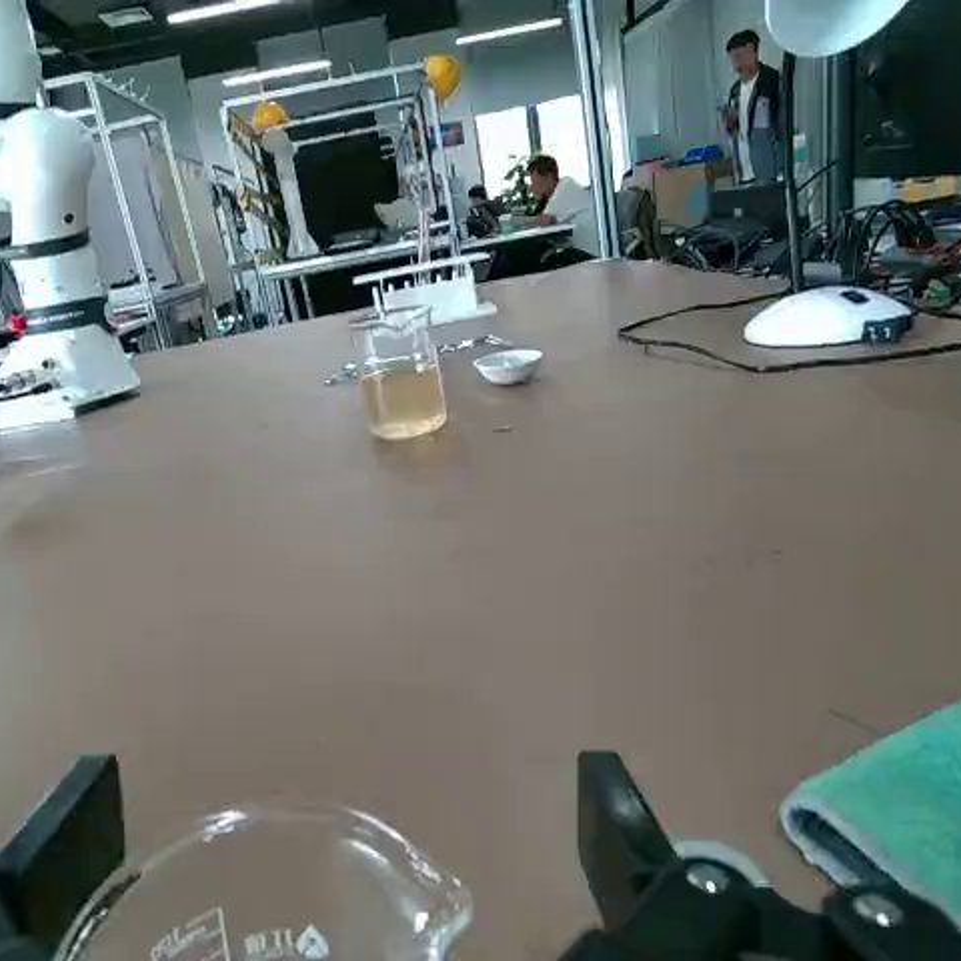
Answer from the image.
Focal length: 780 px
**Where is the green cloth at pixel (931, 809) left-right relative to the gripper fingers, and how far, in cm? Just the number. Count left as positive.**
-14.2

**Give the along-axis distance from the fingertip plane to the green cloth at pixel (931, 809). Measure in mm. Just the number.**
34

